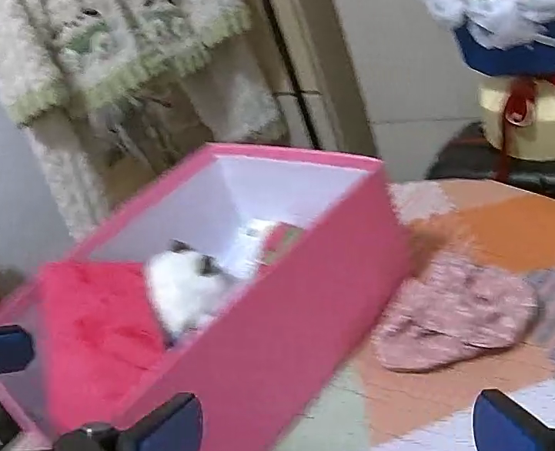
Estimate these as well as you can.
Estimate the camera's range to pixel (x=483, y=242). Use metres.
0.474 metres
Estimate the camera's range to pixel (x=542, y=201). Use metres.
0.513 metres
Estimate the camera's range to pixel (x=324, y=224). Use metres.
0.364 metres
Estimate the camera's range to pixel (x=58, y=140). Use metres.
1.117 metres
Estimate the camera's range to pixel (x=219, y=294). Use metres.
0.448 metres
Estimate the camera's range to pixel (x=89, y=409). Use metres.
0.349 metres
